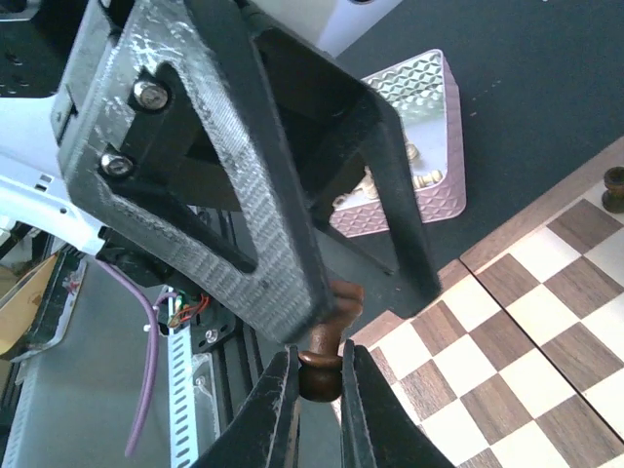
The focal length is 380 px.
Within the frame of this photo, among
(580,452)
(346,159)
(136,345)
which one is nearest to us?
(346,159)

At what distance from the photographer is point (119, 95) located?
8.8cm

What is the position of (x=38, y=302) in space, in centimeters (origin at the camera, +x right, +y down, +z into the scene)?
(-46.5, 11.7, 65.1)

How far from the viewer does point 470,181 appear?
0.342 m

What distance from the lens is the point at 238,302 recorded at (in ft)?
0.286

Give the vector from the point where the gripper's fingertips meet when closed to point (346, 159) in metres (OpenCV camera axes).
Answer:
(0.011, -0.060, 0.039)

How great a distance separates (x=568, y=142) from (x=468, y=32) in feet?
0.684

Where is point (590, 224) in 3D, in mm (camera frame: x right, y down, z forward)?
(184, -7, 246)

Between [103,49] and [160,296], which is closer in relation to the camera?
[103,49]

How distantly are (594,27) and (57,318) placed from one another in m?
0.834

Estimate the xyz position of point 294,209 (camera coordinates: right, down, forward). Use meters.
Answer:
(-0.003, -0.005, 0.079)

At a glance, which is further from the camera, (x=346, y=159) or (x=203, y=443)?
(x=203, y=443)

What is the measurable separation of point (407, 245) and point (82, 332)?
0.675 meters

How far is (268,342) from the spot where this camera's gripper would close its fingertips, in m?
0.306

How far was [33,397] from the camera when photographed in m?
0.625

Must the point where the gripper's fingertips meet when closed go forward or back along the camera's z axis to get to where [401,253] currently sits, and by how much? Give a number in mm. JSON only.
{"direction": "forward", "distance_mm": 21}

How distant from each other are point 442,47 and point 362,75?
0.111m

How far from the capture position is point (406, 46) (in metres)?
0.494

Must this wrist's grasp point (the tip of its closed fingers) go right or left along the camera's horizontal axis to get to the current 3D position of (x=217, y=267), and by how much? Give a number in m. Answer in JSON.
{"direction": "left", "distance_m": 0.024}

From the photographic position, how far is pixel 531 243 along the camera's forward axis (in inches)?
10.31

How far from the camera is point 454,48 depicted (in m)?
0.438

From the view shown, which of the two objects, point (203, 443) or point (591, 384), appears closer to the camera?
point (591, 384)

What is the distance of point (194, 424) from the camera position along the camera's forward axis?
39.1 centimetres

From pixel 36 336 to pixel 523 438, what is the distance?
27.96 inches

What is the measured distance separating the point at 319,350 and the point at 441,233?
0.270 m

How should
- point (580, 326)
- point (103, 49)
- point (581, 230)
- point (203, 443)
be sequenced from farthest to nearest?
point (203, 443) > point (581, 230) > point (580, 326) > point (103, 49)

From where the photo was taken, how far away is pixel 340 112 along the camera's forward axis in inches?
5.36
